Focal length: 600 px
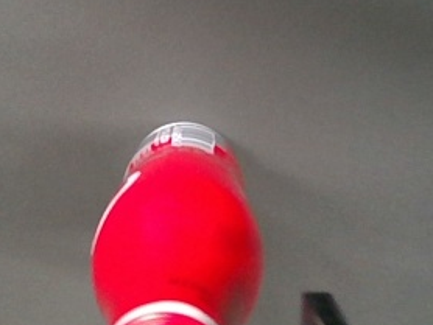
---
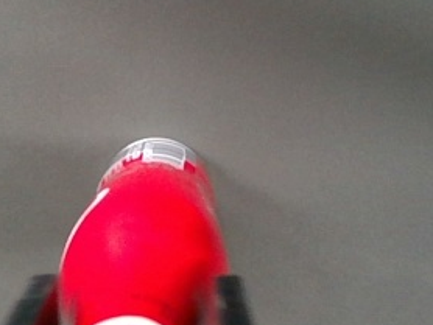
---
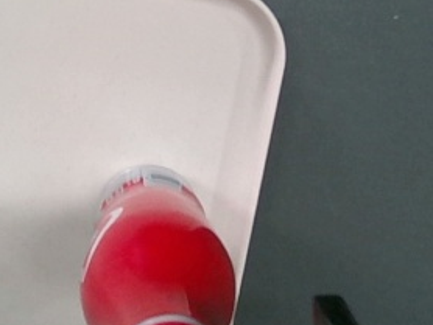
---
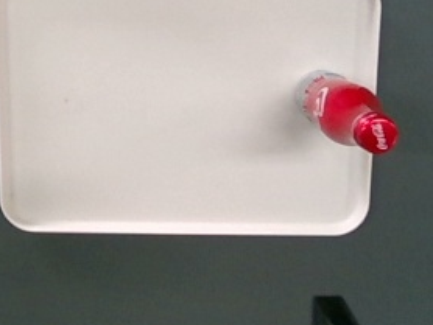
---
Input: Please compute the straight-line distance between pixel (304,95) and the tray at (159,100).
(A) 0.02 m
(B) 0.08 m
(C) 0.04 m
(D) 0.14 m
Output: (D)
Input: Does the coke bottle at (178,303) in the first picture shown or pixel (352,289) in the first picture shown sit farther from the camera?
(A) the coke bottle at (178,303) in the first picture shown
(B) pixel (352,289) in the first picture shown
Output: (B)
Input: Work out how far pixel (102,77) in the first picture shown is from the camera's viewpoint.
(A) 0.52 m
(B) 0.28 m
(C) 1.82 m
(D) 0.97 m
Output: (B)
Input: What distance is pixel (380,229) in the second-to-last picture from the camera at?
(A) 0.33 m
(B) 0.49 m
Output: (A)
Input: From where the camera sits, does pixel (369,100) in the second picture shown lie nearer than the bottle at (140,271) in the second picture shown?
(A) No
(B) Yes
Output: (A)
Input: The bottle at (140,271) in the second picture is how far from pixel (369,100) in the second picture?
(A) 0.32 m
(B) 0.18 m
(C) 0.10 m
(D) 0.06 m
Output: (B)
